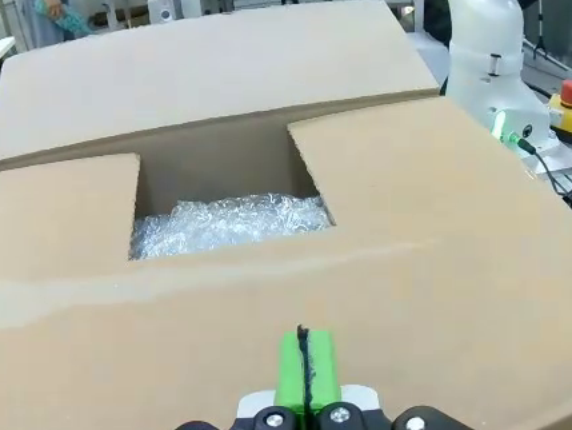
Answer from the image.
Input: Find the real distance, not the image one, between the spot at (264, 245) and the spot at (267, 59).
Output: Around 7.5in
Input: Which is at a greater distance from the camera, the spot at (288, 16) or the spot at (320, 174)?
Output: The spot at (288, 16)
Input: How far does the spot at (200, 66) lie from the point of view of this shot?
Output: Around 13.4in
